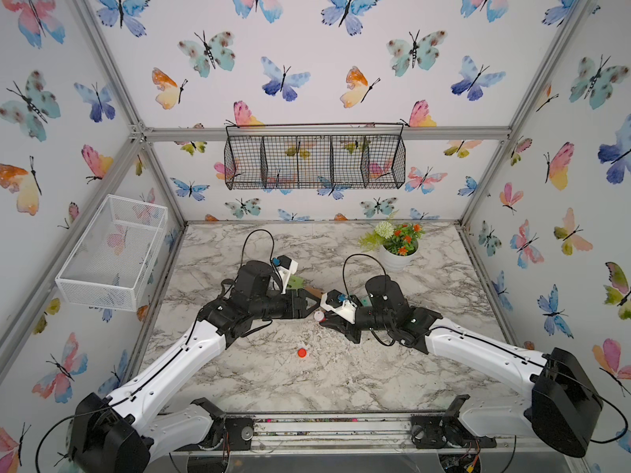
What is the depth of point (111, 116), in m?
0.849
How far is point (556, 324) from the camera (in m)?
0.811
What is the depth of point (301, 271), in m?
1.081
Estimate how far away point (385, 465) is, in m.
0.720
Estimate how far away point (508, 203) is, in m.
1.001
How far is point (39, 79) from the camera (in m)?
0.640
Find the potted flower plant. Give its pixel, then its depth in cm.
(396, 243), 99.7 cm
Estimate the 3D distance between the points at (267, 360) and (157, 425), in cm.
39.3
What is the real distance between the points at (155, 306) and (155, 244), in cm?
43.5
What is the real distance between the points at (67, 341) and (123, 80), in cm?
71.4
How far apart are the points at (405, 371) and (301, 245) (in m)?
0.568
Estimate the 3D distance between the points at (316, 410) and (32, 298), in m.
0.679
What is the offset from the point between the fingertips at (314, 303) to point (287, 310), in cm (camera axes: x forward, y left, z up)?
-8.3, 6.1, -0.1
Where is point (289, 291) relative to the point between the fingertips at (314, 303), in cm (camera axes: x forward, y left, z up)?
-8.7, 5.6, 4.1
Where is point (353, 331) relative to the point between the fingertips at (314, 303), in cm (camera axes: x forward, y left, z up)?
-5.3, -9.1, -5.6
